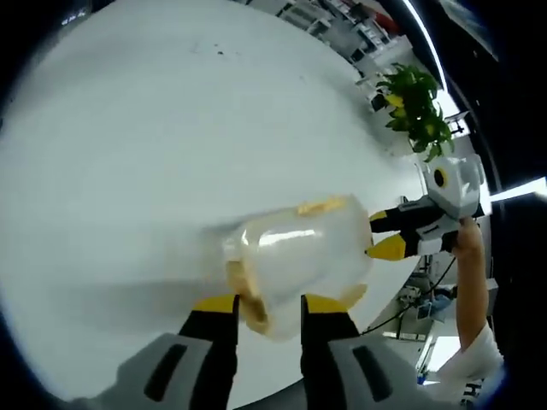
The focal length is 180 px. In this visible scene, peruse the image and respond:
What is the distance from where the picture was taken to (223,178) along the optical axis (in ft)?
0.651

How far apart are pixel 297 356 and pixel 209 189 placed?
0.261m

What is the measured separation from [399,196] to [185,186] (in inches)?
26.82

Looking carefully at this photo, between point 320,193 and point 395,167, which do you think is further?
point 395,167

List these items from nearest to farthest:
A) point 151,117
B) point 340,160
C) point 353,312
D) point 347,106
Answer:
point 151,117
point 353,312
point 340,160
point 347,106

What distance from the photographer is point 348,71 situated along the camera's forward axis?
2.089 feet

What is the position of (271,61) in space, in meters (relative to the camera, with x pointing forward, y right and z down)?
(0.301, 0.003, -0.343)

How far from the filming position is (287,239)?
0.650 ft

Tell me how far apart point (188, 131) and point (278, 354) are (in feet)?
1.009

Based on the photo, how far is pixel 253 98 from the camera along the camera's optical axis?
0.247m

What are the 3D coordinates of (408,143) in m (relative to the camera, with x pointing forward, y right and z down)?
(0.440, 0.464, -0.230)

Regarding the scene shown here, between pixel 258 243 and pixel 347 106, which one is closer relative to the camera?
pixel 258 243

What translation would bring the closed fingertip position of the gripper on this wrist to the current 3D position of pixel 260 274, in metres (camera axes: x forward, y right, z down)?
(0.047, -0.007, 0.011)

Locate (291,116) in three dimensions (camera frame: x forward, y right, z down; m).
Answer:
(0.285, 0.039, -0.169)

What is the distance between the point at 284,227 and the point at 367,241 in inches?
4.93

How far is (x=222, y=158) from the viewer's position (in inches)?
7.95

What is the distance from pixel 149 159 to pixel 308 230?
204mm

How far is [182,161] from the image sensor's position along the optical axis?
17.5 centimetres

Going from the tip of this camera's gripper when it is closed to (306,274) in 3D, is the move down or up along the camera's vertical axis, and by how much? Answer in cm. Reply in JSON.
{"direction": "down", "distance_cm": 2.9}

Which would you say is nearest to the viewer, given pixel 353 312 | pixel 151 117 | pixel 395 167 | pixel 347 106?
pixel 151 117

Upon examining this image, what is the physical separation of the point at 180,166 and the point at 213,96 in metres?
0.120

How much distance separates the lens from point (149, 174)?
0.501 feet

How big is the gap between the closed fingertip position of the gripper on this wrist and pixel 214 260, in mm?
76

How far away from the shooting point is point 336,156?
1.096 feet

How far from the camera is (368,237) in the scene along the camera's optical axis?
22.4 centimetres

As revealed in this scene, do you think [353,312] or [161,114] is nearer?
[161,114]

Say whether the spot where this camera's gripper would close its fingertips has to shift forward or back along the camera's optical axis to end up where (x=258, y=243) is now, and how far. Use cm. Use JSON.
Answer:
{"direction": "forward", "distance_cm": 5.5}
